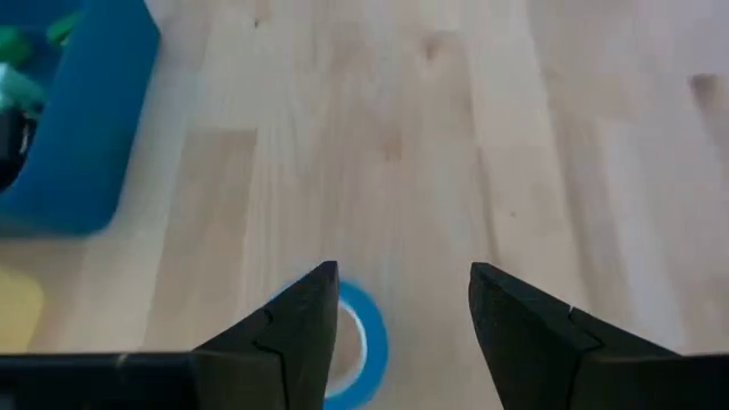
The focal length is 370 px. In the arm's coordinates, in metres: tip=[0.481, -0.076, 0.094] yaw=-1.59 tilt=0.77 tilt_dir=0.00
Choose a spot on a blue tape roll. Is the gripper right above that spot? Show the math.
Blue tape roll: at (360, 391)
Where the gripper would land: (391, 317)
Gap right in the image ~ -0.015 m
Gap up in the image ~ -0.035 m
Image right, in the arm's axes = (cos(yaw), sin(yaw)) = (cos(-1.59), sin(-1.59)) = (-0.019, -1.000)
Image up, in the arm's axes = (-sin(yaw), cos(yaw)) = (1.000, -0.019)
Move = gap right * image right + gap up * image up = -0.015 * (-0.019, -1.000) + (-0.035) * (1.000, -0.019) = (-0.035, 0.016) m
New position = tip + move = (0.481, -0.076) + (-0.035, 0.016) = (0.446, -0.060) m
Distance to move = sqrt((-0.035)**2 + 0.016**2) = 0.038 m
Lined up (within 0.02 m)? 0.038 >= 0.02, so no
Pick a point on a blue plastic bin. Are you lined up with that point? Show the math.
Blue plastic bin: at (59, 201)
Where the gripper would land: (391, 317)
Gap right in the image ~ -0.166 m
Gap up in the image ~ 0.051 m
Image right, in the arm's axes = (cos(yaw), sin(yaw)) = (cos(-1.59), sin(-1.59)) = (-0.019, -1.000)
Image up, in the arm's axes = (-sin(yaw), cos(yaw)) = (1.000, -0.019)
Move = gap right * image right + gap up * image up = -0.166 * (-0.019, -1.000) + 0.051 * (1.000, -0.019) = (0.054, 0.165) m
New position = tip + move = (0.481, -0.076) + (0.054, 0.165) = (0.535, 0.089) m
Distance to move = sqrt(0.054**2 + 0.165**2) = 0.174 m
Lined up (within 0.02 m)? 0.174 >= 0.02, so no
